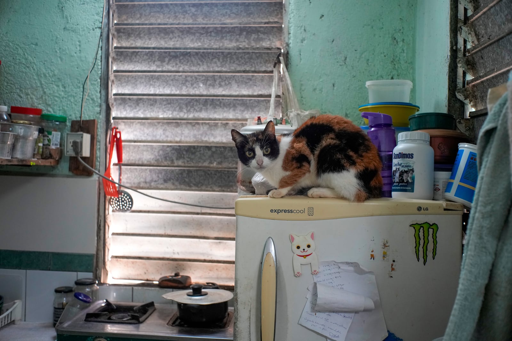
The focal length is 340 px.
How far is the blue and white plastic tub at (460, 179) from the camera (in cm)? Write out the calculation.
Edges: (473, 144), (457, 202)
Physical size ≈ 17.8 cm
Size in pixels = √((473 − 457)² + (202 − 144)²) = 60 px
Depth = focal length × physical size / size in pixels = 340 × 17.8 / 60 = 100.9 cm
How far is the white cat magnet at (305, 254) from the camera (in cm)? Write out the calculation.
Edges: (310, 232), (315, 275)
Physical size ≈ 11.5 cm
Size in pixels = √((315 − 310)² + (275 − 232)²) = 43 px
Depth = focal length × physical size / size in pixels = 340 × 11.5 / 43 = 90.9 cm
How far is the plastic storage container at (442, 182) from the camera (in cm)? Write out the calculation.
Edges: (443, 164), (442, 200)
Physical size ≈ 11.7 cm
Size in pixels = √((443 − 442)² + (200 − 164)²) = 36 px
Depth = focal length × physical size / size in pixels = 340 × 11.7 / 36 = 110.5 cm
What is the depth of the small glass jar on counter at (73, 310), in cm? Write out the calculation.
Edges: (79, 291), (57, 326)
Physical size ≈ 19.4 cm
Size in pixels = √((79 − 57)² + (326 − 291)²) = 41 px
Depth = focal length × physical size / size in pixels = 340 × 19.4 / 41 = 160.9 cm
